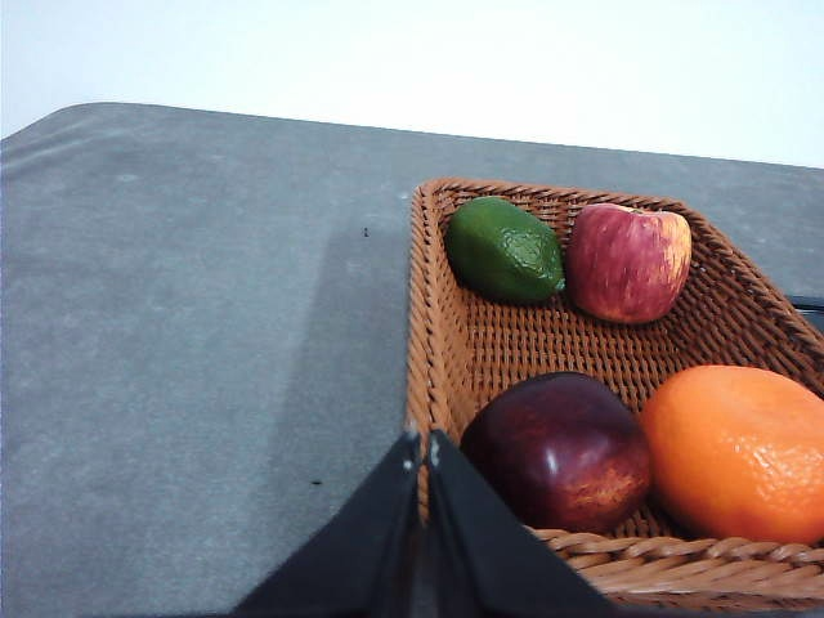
From the camera's view, is it untrue that the green fruit seen at [502, 250] is not to the right of the red apple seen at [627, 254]?
no
Counting the green fruit seen at [502, 250] and the red apple, how many lie further right in the image than the red apple: none or one?
none
